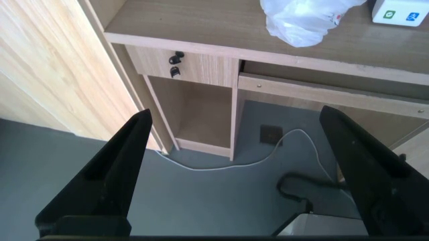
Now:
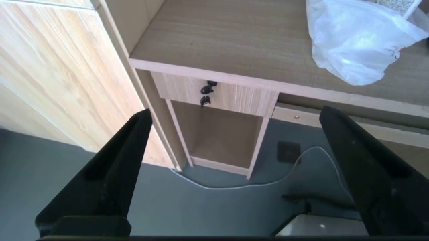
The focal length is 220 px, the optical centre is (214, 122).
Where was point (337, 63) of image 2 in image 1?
[282, 28]
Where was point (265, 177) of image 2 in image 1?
[248, 158]
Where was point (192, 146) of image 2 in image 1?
[178, 128]
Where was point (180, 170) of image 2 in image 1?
[167, 153]
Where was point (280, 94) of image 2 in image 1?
[240, 61]
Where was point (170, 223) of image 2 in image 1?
[157, 201]
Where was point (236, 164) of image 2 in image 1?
[218, 144]
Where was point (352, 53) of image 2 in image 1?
[294, 18]
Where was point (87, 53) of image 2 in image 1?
[66, 28]
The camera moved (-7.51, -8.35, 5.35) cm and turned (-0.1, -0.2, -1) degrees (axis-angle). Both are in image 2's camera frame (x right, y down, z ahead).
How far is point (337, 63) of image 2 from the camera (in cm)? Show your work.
In image 1: (282, 28)
Lens distortion: small
With the camera's turn undone = (282, 28) rotated by (0.1, 0.2, 1) degrees = (285, 29)
Shift in x = 285 − 337 = -52 px
Pixels from centre = 285 − 214 = 71 px
Depth = (focal length × move right − pixels from centre × move ahead) ÷ shift = (220 × (-7.51) − 71 × 5.35) ÷ (-52) = (-1652.2 − 379.85) ÷ (-52) = -2032.05 ÷ (-52) = 39.1 cm
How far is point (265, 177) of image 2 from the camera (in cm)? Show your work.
In image 1: (248, 158)
Lens distortion: small
With the camera's turn undone = (248, 158) rotated by (0.1, 0.2, 1) degrees = (248, 158)
Shift in y = 158 − 177 = -19 px
Pixels from centre = 158 − 122 = 36 px
Depth = (focal length × move down − pixels from centre × move ahead) ÷ shift = (220 × (-8.35) − 36 × 5.35) ÷ (-19) = (-1837 − 192.6) ÷ (-19) = -2029.6 ÷ (-19) = 106.8 cm
